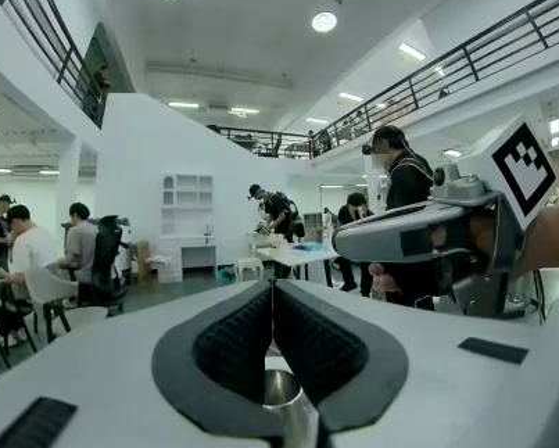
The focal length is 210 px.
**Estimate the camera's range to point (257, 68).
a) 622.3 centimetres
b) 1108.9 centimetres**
a

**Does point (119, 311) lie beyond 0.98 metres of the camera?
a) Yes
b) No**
a

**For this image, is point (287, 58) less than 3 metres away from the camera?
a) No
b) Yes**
a

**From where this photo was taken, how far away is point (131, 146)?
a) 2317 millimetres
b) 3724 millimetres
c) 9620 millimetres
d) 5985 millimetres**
b

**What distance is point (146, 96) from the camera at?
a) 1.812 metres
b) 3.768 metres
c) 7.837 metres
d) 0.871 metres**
b

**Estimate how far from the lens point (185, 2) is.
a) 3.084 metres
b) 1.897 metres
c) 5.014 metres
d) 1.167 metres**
a

